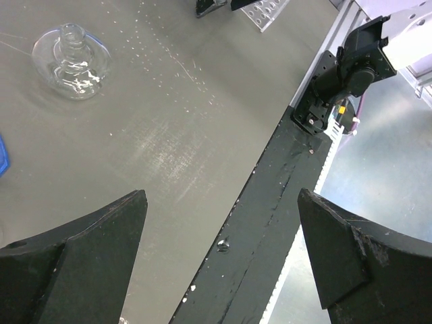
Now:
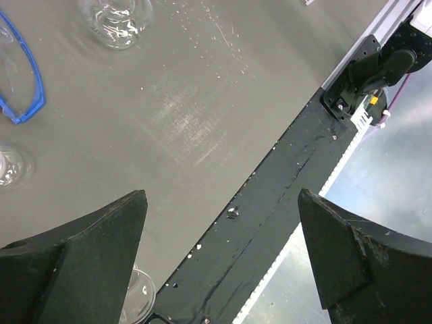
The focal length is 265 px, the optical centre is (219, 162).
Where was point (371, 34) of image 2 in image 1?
[327, 49]
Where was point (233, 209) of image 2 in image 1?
[222, 241]
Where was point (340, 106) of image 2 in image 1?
[311, 120]
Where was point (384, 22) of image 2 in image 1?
[336, 38]
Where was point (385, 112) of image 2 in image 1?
[354, 119]
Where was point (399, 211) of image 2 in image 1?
[389, 213]
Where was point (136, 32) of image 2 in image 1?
[97, 80]
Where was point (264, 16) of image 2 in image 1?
[223, 48]
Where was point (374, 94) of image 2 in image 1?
[341, 104]
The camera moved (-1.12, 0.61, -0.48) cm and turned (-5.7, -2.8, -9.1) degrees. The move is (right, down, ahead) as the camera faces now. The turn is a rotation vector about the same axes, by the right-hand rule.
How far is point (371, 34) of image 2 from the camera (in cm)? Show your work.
Same point in image 1: (327, 49)
Lens distortion: small
Corrected for the turn = (327, 49) rotated by (5.7, 2.8, 9.1) degrees = (368, 35)
Shift in x = 368 - 371 = -3 px, too small to triangulate
Depth: about 51.2 cm
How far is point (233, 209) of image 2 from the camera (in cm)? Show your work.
Same point in image 1: (222, 241)
Lens distortion: small
Corrected for the turn = (222, 241) rotated by (5.7, 2.8, 9.1) degrees = (225, 214)
Shift in x = 225 - 233 = -8 px, too small to triangulate
Depth: about 38.0 cm
